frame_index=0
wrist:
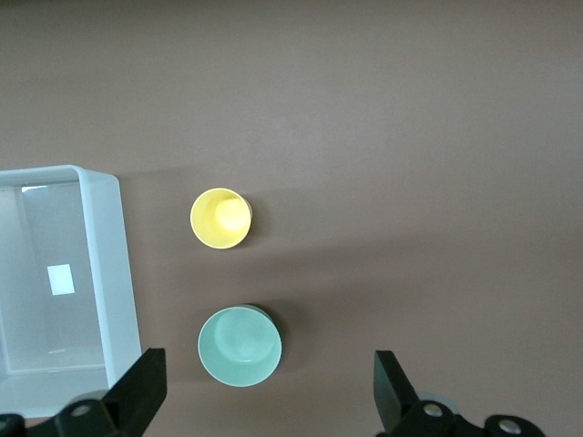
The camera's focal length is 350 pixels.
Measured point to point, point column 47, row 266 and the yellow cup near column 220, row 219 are 28.5 centimetres apart.
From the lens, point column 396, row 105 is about 50.3 centimetres away.
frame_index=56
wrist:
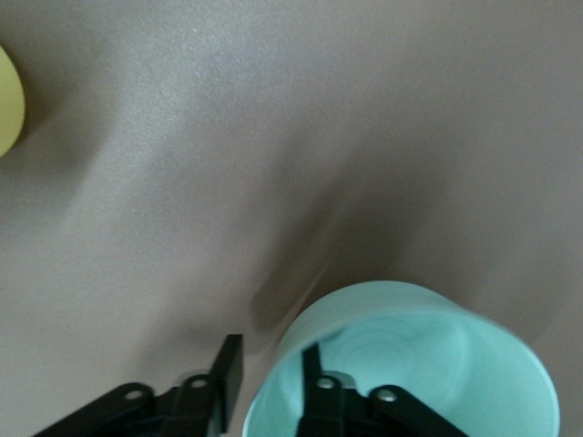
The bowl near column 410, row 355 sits 16.0 centimetres from the camera.
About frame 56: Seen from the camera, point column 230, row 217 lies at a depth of 14.8 centimetres.
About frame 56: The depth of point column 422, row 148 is 14.7 centimetres.
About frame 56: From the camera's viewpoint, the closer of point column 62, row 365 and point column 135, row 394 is point column 135, row 394.
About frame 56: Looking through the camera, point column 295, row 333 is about 14.0 centimetres away.
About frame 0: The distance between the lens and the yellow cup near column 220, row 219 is 52.3 centimetres.
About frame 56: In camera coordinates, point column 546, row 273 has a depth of 16.8 centimetres.
